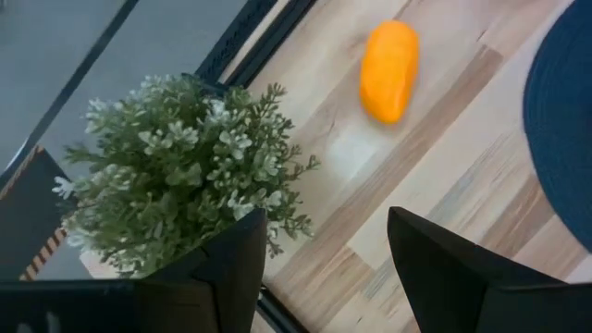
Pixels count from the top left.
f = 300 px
Against the orange pepper, in depth from the camera, the bushy potted plant is closer.
To place the orange pepper at the bushy potted plant, the robot would have to move it horizontally to the left in the image.
The bushy potted plant is the target; the vertical direction the orange pepper needs to travel in the image is down.
